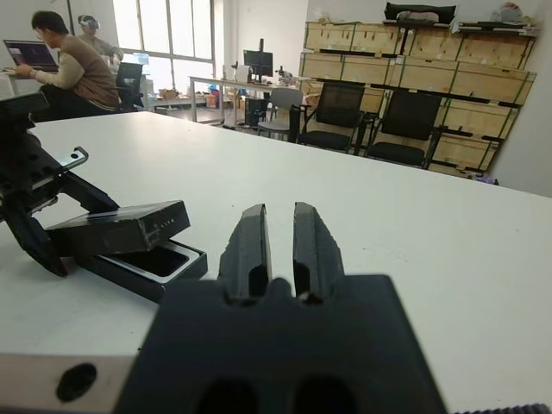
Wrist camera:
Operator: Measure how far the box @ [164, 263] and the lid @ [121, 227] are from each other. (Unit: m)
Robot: 0.04
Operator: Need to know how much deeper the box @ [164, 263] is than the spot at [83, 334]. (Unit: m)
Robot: 0.04
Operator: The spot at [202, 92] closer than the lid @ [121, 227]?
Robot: no
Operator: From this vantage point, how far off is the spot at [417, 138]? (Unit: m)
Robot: 2.33
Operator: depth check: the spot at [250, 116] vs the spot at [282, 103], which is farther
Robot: spot at [250, 116]
